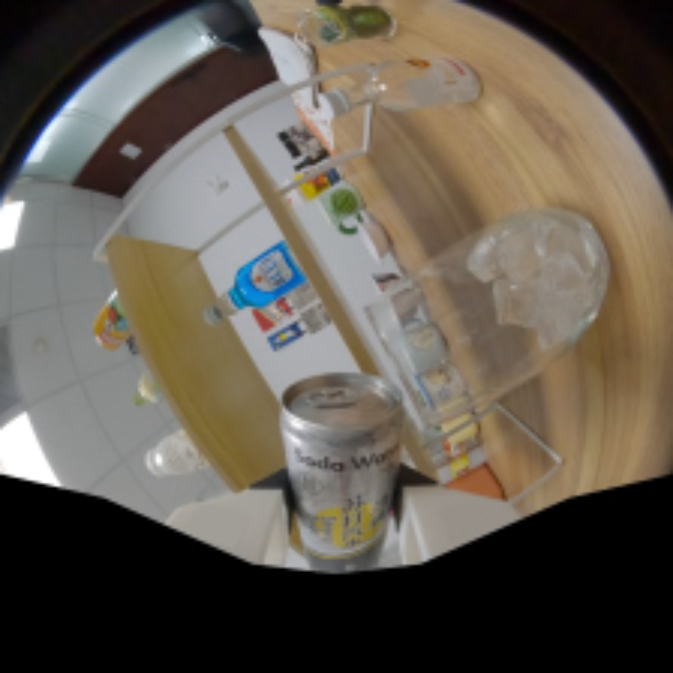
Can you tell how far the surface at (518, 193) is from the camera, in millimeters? Roughly 125mm from the viewpoint.
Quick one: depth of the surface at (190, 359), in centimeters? 25.1cm, roughly.
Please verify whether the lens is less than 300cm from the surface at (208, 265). Yes.
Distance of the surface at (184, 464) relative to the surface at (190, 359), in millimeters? Estimated: 119mm.
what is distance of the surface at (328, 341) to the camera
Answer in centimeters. Close to 206.1cm.
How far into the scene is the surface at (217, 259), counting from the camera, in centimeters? 200.1cm, roughly.
